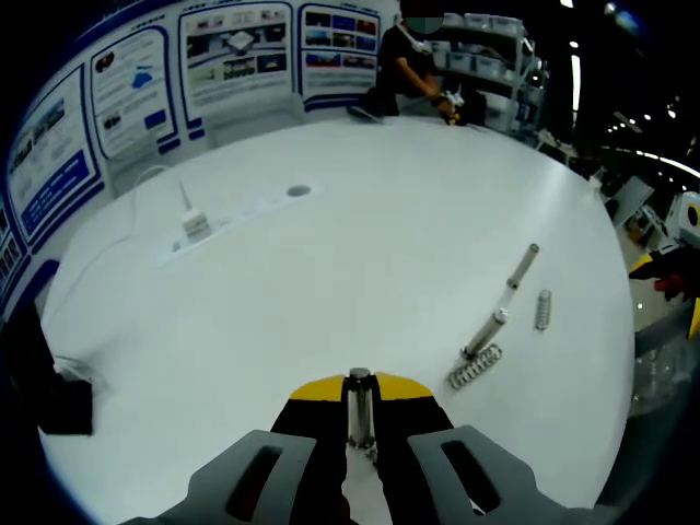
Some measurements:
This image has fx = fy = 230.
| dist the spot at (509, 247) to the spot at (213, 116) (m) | 0.944 |
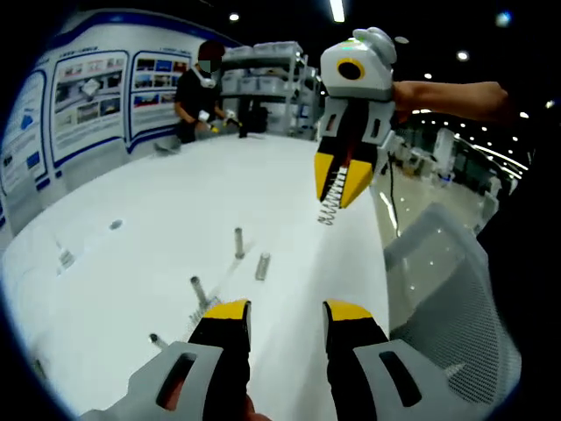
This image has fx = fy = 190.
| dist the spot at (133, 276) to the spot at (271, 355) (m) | 0.250 |
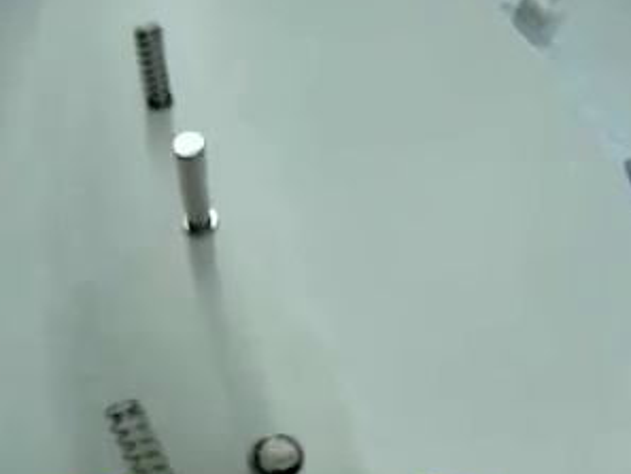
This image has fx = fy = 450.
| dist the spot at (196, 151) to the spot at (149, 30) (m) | 0.090 |
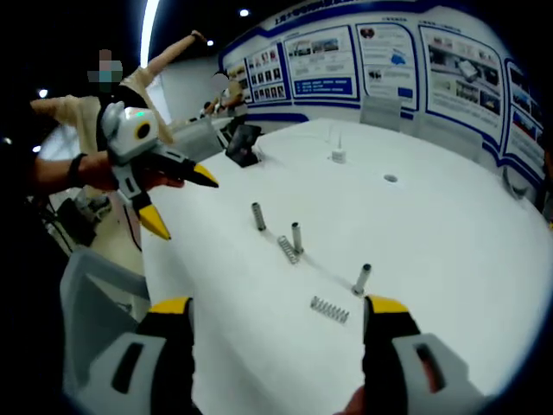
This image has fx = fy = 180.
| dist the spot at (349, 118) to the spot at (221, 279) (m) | 2.435 |
